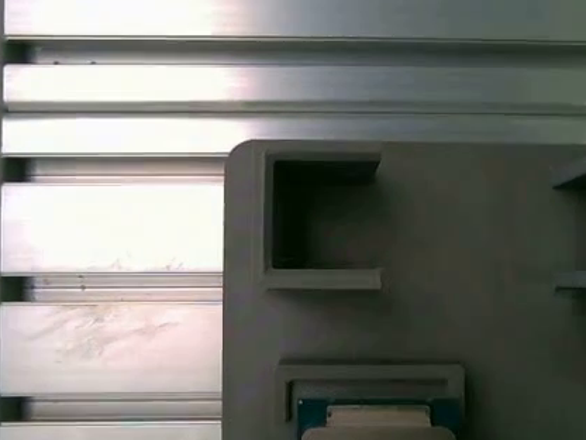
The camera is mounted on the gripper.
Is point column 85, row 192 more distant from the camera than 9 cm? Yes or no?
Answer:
yes
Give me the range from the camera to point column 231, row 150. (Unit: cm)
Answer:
19.3 cm
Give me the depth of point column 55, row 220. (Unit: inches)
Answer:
7.7 in
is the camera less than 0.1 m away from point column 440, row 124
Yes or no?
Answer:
no
